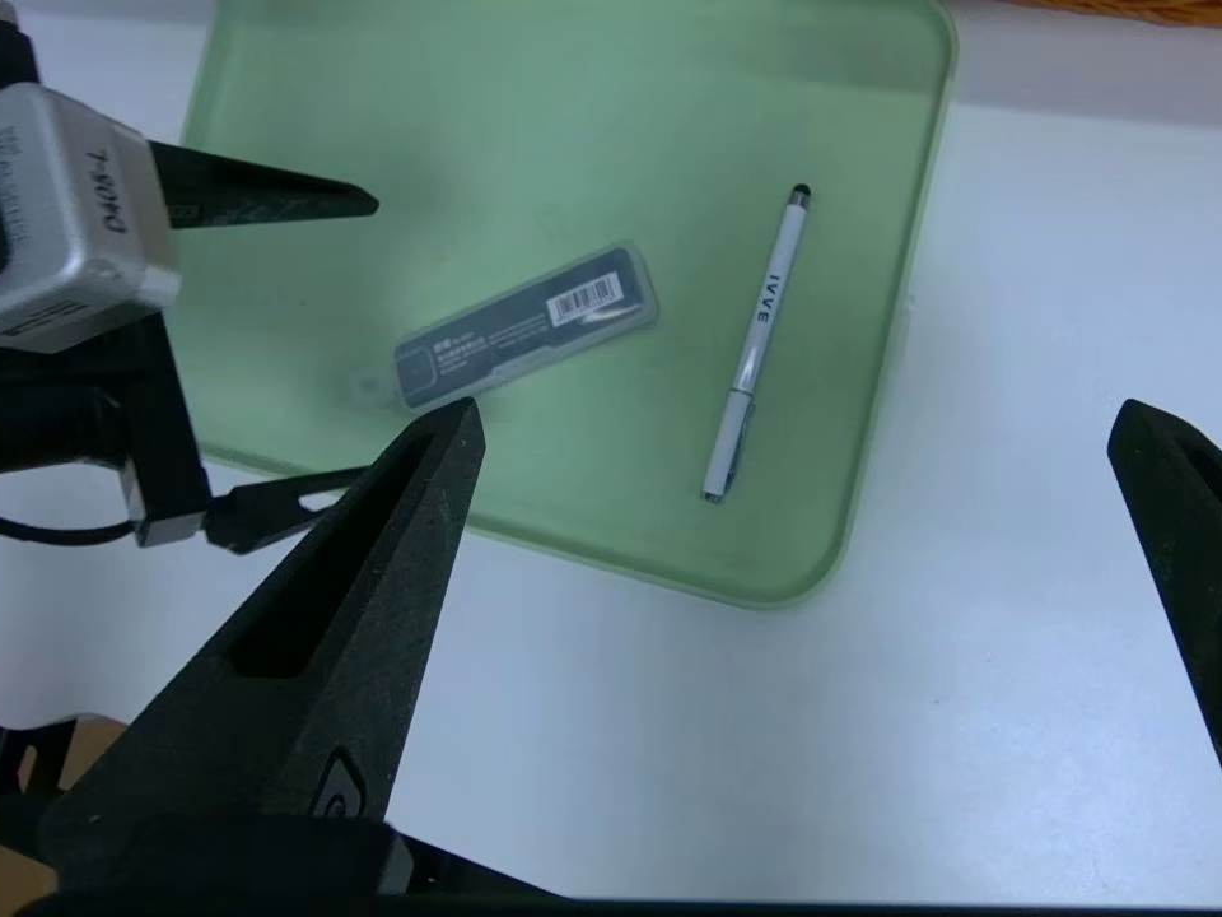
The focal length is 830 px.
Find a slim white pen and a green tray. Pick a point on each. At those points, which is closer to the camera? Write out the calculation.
Slim white pen: at (741, 399), depth ≈ 34.9 cm
Green tray: at (554, 129), depth ≈ 38.8 cm
Depths: 34.9 < 38.8
Closer: slim white pen
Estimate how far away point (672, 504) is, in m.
0.358
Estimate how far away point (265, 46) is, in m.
0.434
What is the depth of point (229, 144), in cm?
43.4
